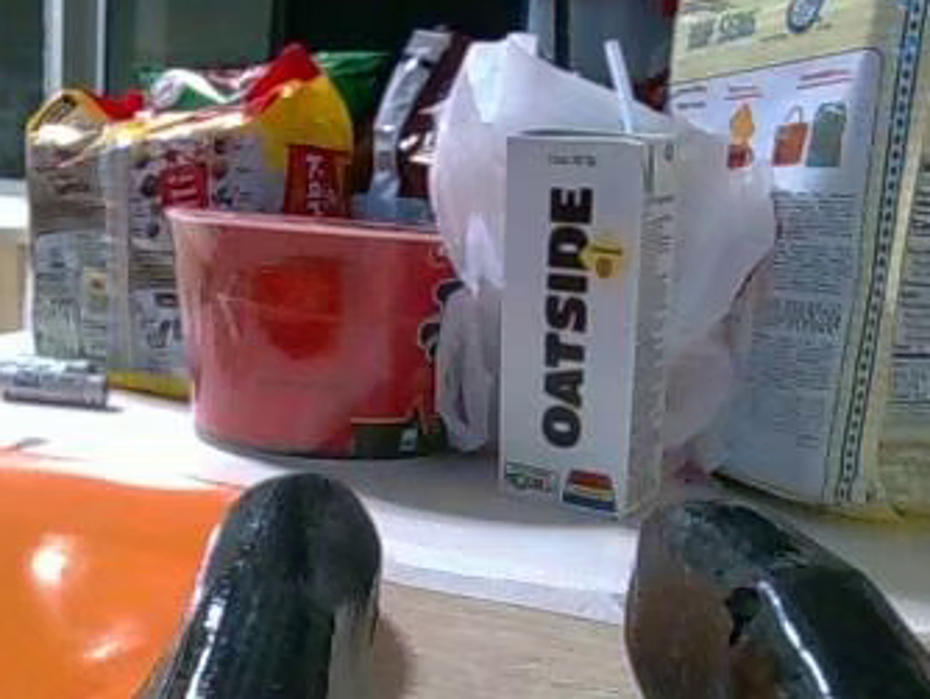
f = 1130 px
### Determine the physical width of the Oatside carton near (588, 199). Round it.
roughly 0.05 m

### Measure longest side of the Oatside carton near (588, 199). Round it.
roughly 0.12 m

